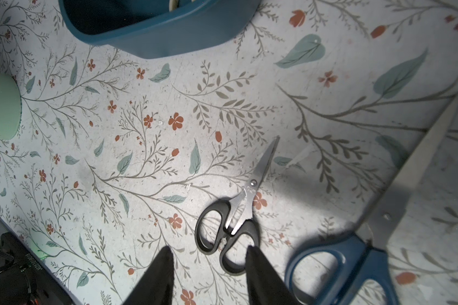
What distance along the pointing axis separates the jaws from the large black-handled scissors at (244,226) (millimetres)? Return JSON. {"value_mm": 50}
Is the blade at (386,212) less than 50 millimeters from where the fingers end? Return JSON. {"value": false}
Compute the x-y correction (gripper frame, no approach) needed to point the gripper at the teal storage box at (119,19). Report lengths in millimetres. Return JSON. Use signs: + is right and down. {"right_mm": -98, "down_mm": -117}
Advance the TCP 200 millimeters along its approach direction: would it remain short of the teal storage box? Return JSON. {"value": false}
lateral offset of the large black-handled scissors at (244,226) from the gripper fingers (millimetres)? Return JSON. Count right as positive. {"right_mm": 27}
